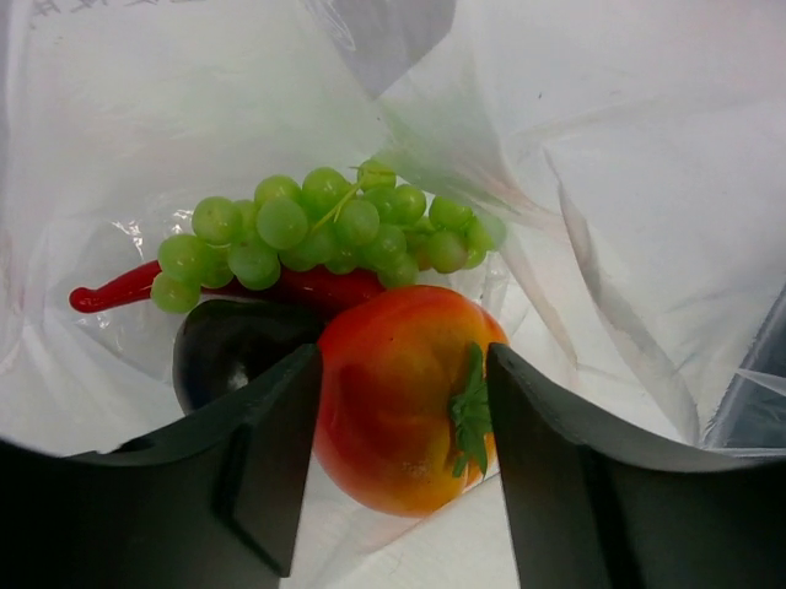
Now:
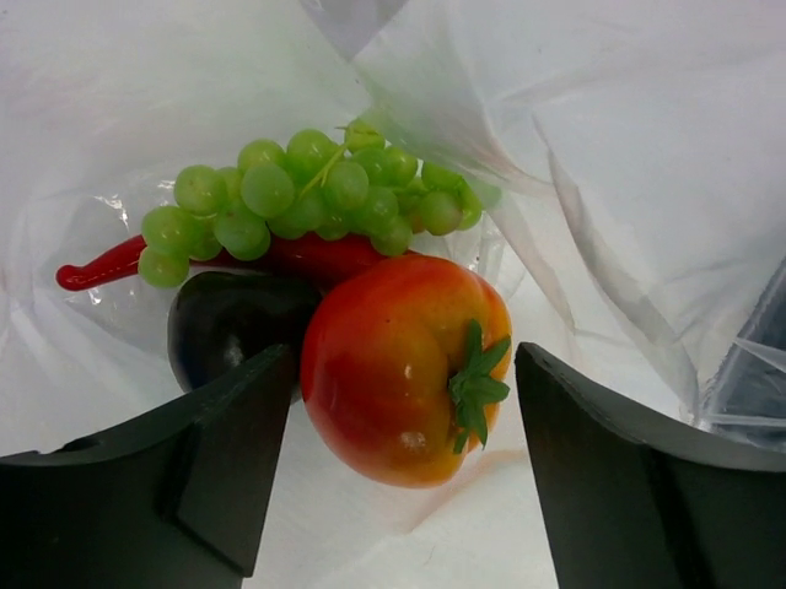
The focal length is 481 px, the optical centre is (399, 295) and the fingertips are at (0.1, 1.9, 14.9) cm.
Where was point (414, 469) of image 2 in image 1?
[412, 492]
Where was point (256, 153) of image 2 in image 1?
[272, 188]
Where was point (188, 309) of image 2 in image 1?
[195, 335]
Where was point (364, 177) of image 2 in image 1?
[375, 214]
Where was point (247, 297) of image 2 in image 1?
[253, 324]
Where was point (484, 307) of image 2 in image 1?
[485, 333]
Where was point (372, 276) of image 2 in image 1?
[378, 303]
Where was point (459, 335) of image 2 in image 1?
[461, 358]
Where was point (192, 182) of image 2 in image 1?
[210, 212]
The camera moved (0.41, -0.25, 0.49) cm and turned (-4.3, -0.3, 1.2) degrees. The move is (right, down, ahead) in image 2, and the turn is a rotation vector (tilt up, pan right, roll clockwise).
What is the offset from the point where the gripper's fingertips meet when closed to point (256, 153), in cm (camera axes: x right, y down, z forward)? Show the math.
In image 1: (272, 188)
Lens distortion: small
Without the rotation = (272, 188) rotated by (4.3, 0.3, -1.2) degrees = (270, 152)
Parallax in x = 270 - 256 = 14 px
Pixels from centre = 270 - 399 = -129 px
Depth = (focal length * move right - pixels from centre * move ahead) / parallax = (481 * 0.41 - (-129) * 0.49) / 14 = (197.21 - (-63.21)) / 14 = 260.42 / 14 = 18.6 cm
Right of the camera = (x - centre x) * depth / focal length = (256 - 399) * 18.6 / 481 = -5.5 cm
Down from the camera = (y - centre y) * depth / focal length = (153 - 295) * 18.6 / 481 = -5.5 cm
Offset = (right, down, depth) - fingertips = (-5.5, -5.5, 18.6) - (0.1, 1.9, 14.9) = (-5.6, -7.4, 3.7) cm
Is that point where the fingertips would close? no
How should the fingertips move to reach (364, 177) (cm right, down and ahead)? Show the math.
In image 1: (375, 214)
Lens distortion: small
Without the rotation = (375, 214) rotated by (4.3, 0.3, -1.2) degrees = (375, 177)
Parallax in x = 375 - 364 = 11 px
Pixels from centre = 375 - 399 = -24 px
Depth = (focal length * move right - pixels from centre * move ahead) / parallax = (481 * 0.41 - (-24) * 0.49) / 11 = (197.21 - (-11.76)) / 11 = 208.97 / 11 = 19.0 cm
Right of the camera = (x - centre x) * depth / focal length = (364 - 399) * 19.0 / 481 = -1.4 cm
Down from the camera = (y - centre y) * depth / focal length = (177 - 295) * 19.0 / 481 = -4.7 cm
Offset = (right, down, depth) - fingertips = (-1.4, -4.7, 19.0) - (0.1, 1.9, 14.9) = (-1.5, -6.6, 4.1) cm
Is that point where the fingertips would close? no
